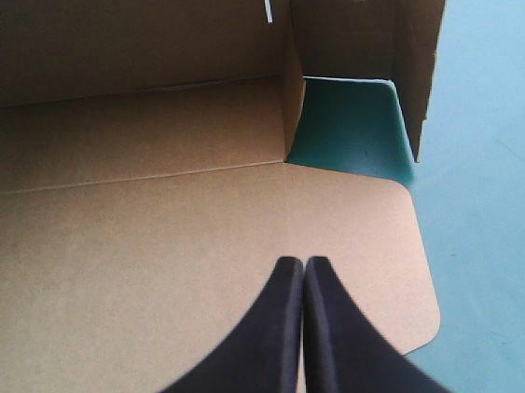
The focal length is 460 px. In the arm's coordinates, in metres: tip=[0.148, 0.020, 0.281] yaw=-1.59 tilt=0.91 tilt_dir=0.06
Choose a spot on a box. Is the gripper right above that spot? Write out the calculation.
Box: at (152, 89)
Going straight down, the gripper lands at: (324, 382)
Offset right in the image ≈ -0.157 m
Offset up in the image ≈ 0.246 m
Image right, in the arm's axes = (cos(yaw), sin(yaw)) = (cos(-1.59), sin(-1.59)) = (-0.019, -1.000)
Image up, in the arm's axes = (-sin(yaw), cos(yaw)) = (1.000, -0.019)
Move = offset right * image right + offset up * image up = -0.157 * (-0.019, -1.000) + 0.246 * (1.000, -0.019) = (0.249, 0.152) m
Target = tip + move = (0.148, 0.020) + (0.249, 0.152) = (0.397, 0.172) m
Distance to move = sqrt(0.249^2 + 0.152^2) = 0.292 m
Lined up (within 0.02 m)? 0.292 >= 0.02, so no
